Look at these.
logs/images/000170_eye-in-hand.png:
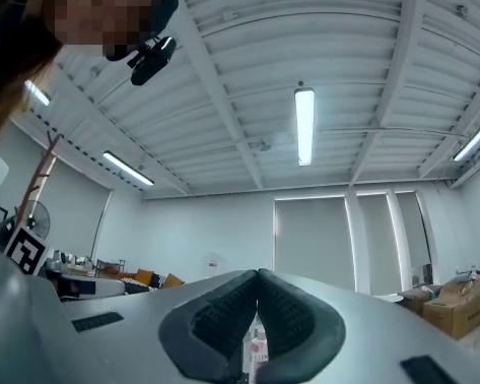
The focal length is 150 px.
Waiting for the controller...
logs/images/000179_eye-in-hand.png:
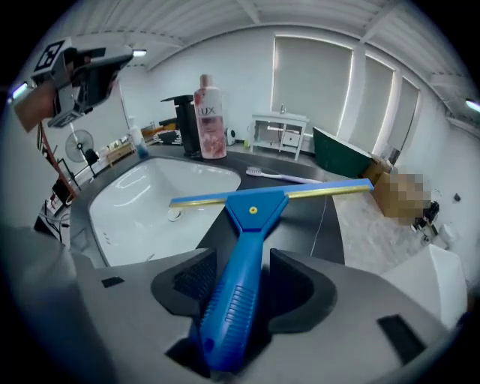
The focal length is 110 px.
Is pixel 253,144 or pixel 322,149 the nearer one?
It's pixel 322,149.
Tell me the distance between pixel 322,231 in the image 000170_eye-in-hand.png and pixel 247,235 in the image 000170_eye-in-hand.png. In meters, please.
Approximately 1.81 m.
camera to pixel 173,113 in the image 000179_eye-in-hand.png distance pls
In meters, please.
I'd estimate 3.50 m.
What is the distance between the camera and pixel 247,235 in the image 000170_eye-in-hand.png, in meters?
I'd estimate 3.75 m.
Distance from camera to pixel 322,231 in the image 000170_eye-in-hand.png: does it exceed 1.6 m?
yes
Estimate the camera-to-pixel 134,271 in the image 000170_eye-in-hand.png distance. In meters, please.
Roughly 4.25 m.
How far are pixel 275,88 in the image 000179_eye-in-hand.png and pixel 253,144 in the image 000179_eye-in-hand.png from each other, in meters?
1.62 m or so.
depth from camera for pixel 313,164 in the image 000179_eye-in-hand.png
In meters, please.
Roughly 2.39 m.
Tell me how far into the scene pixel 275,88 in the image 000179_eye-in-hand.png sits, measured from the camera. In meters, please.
The camera is 2.20 m from pixel 275,88 in the image 000179_eye-in-hand.png.
